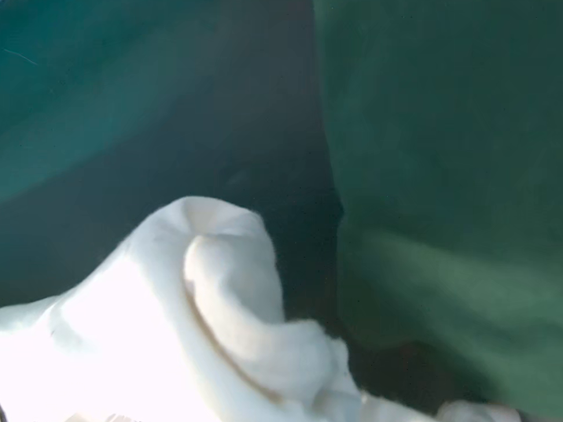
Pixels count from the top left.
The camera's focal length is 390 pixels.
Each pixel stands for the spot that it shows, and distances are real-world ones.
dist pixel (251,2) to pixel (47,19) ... 16.6cm
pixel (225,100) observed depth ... 23.8cm
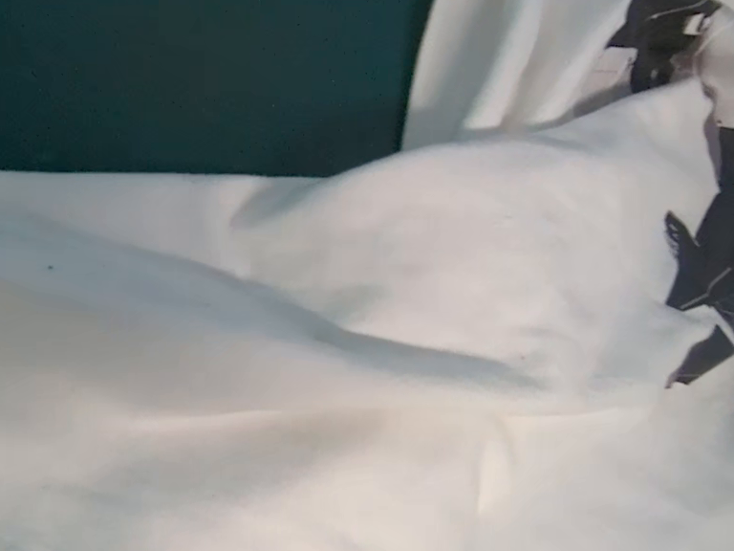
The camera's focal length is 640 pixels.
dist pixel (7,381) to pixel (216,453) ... 6.8cm
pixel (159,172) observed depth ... 19.9cm
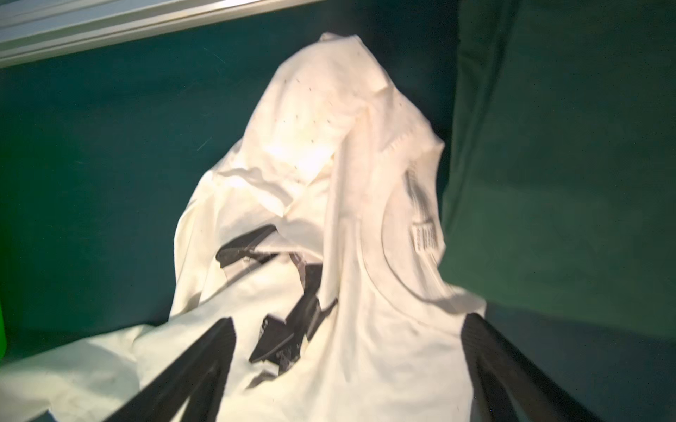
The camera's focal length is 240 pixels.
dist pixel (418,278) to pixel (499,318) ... 8.9cm
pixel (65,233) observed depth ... 31.5cm
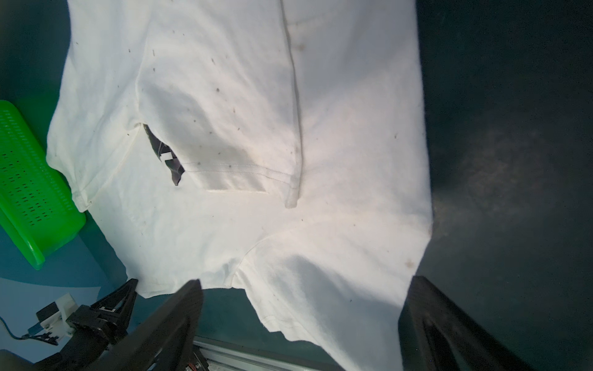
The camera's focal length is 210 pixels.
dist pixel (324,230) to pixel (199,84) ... 15.0cm
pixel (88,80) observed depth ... 25.7cm
